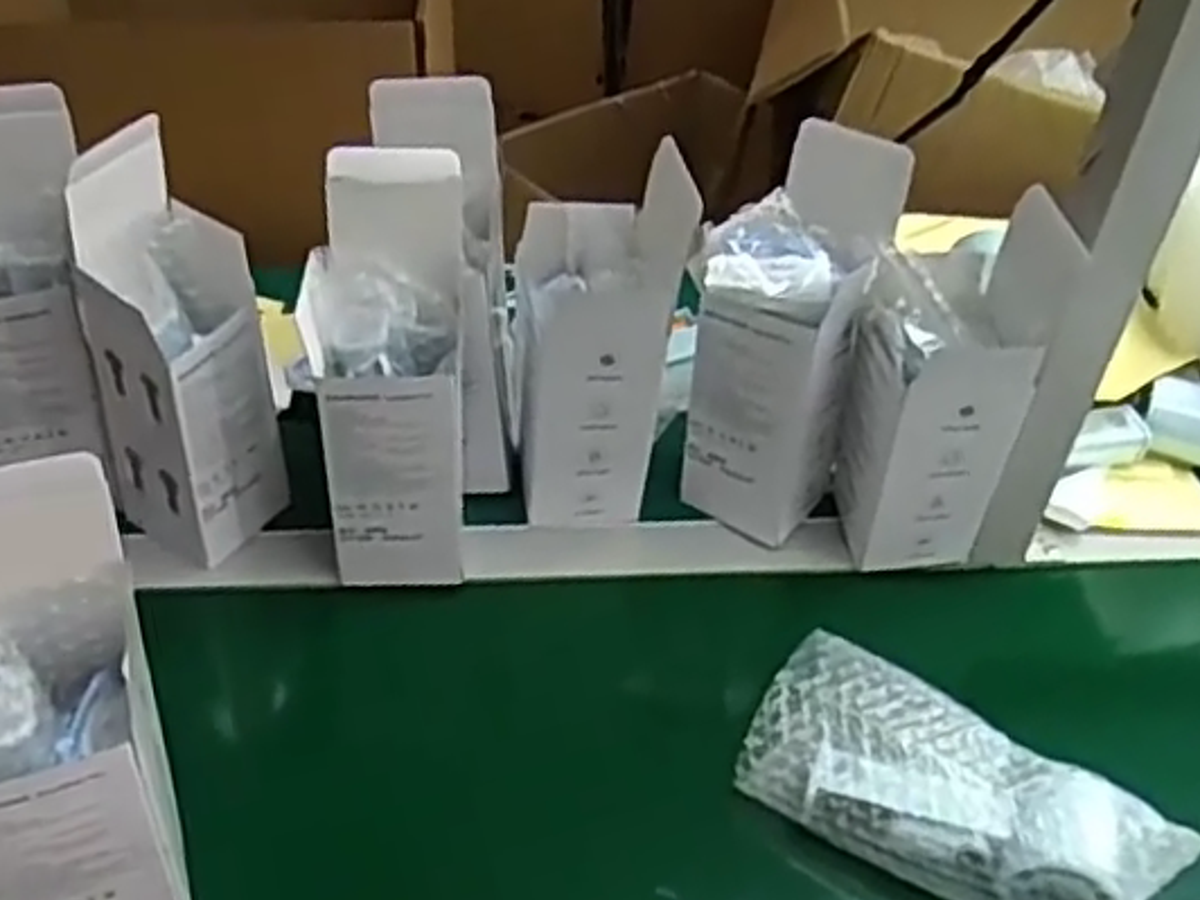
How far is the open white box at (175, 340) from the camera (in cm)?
70.1
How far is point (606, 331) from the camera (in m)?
0.70
